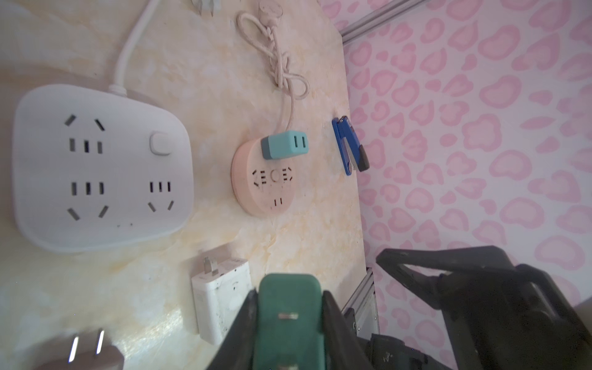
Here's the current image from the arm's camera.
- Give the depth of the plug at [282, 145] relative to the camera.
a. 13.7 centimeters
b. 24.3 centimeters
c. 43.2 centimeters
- b. 24.3 centimeters
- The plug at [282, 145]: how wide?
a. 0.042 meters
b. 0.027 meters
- b. 0.027 meters
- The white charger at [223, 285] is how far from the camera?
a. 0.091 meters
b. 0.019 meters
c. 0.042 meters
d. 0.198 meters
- d. 0.198 meters
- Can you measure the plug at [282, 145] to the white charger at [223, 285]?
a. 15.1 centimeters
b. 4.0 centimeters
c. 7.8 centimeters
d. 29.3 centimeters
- a. 15.1 centimeters
